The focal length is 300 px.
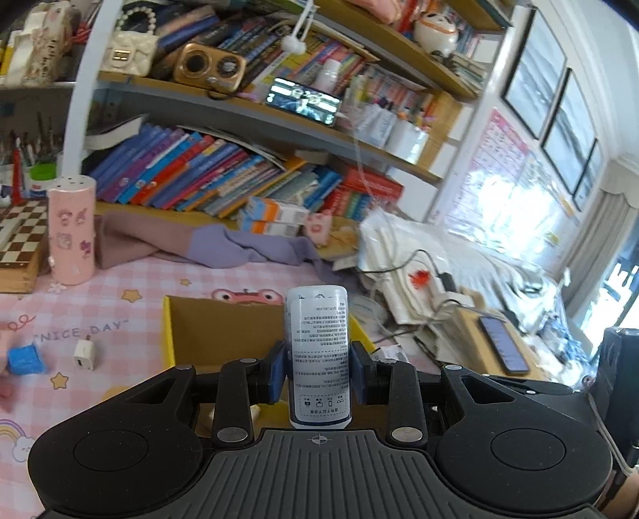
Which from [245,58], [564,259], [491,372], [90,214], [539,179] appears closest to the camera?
[90,214]

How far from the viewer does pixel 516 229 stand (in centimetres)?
166.5

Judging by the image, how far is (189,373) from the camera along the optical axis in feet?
0.289

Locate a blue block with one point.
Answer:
[25, 359]

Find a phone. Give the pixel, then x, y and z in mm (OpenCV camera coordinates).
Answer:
(501, 345), at (347, 135, 489)

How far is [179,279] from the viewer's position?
0.483m

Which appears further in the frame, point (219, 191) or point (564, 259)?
point (564, 259)

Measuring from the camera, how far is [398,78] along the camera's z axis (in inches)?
24.71

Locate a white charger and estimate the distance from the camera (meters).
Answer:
(85,353), 0.255 meters

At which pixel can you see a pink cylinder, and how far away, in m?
(72,230), 0.310 m

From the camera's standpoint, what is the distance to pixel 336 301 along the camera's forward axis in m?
0.131

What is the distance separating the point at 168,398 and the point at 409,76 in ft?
2.680

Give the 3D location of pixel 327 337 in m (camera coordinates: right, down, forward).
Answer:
(0.003, 0.027, 0.128)

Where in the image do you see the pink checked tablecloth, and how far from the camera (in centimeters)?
[120, 288], 39.8 centimeters

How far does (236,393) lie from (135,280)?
455 millimetres

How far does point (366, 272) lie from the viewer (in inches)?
22.75

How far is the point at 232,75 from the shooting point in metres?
0.449

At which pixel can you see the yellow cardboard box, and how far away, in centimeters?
(169, 331), 23.9 centimeters

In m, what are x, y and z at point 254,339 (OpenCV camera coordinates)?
(-0.084, 0.079, 0.362)

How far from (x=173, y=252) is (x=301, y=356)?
1.518 feet

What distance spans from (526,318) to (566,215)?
1.162 meters

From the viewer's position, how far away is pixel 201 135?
546mm

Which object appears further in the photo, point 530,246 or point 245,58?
point 530,246
